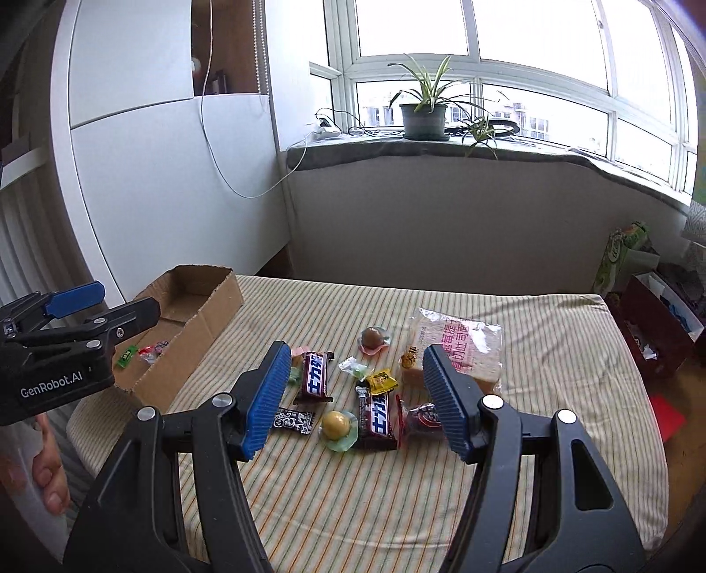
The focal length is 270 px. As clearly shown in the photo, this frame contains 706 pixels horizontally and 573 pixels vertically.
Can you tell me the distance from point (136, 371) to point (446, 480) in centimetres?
41.1

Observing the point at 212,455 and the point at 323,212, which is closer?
the point at 212,455

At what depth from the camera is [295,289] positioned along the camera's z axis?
44.0 cm

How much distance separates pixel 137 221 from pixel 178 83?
0.31 m

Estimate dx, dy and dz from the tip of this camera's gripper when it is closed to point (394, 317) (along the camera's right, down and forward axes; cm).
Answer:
(5.3, 1.7, 23.8)

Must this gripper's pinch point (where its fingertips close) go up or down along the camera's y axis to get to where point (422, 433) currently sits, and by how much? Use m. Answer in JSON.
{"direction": "down", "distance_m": 0.099}

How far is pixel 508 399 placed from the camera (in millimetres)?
234

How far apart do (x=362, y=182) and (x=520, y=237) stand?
49.0cm

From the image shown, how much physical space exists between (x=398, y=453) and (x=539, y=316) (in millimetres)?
279

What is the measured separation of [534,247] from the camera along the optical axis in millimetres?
687

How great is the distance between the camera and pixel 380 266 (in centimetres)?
87.6

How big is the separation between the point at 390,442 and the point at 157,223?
533 mm

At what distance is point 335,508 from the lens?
0.17 metres

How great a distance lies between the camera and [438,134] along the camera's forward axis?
2.272 feet

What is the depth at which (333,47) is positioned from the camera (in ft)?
3.47

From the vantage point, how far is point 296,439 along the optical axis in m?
0.23

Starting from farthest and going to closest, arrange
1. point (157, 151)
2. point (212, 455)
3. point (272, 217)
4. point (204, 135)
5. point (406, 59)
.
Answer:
point (406, 59) > point (272, 217) > point (204, 135) > point (157, 151) > point (212, 455)

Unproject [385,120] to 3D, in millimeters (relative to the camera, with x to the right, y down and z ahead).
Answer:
(168, -861, 1297)

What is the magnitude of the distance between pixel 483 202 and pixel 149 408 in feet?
2.56

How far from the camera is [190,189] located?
0.49m

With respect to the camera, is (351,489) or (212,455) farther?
(351,489)

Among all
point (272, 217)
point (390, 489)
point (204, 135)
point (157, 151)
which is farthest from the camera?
point (272, 217)

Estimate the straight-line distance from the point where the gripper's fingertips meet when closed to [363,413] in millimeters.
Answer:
138

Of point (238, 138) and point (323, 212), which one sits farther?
point (323, 212)

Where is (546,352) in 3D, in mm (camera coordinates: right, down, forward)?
(244, 94, 275)

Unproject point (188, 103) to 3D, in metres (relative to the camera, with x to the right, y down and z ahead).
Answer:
(-0.359, -0.379, 0.413)

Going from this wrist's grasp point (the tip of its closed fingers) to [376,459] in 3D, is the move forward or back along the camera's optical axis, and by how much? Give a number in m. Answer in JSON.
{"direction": "forward", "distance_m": 0.074}
